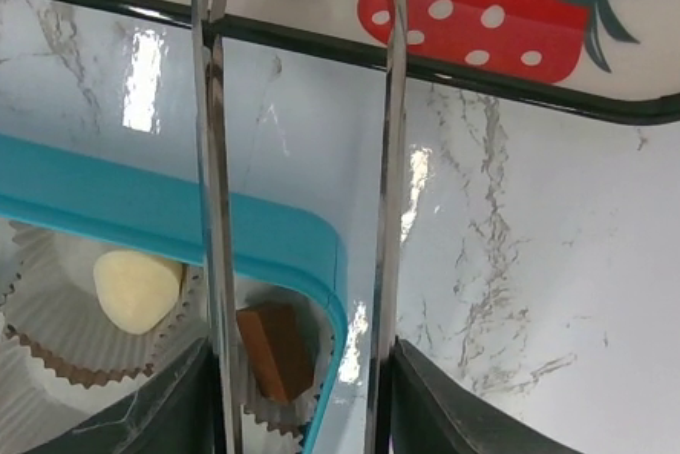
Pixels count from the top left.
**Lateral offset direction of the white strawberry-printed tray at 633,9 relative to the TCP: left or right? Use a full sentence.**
In the photo, the white strawberry-printed tray at 633,9 is found to the right of the gripper.

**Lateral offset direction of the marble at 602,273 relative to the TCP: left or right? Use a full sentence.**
In the photo, the marble at 602,273 is found to the right of the gripper.

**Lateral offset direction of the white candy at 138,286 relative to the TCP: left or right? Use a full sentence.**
In the photo, the white candy at 138,286 is found to the left of the gripper.

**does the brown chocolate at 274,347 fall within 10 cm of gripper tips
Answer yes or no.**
Yes

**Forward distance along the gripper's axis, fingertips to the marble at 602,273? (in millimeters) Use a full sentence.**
The gripper's remaining advance to be level with the marble at 602,273 is 62 mm.

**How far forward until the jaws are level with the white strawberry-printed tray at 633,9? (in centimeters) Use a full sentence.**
Along the tool axis, the white strawberry-printed tray at 633,9 sits beyond the tool tip by 10 cm.

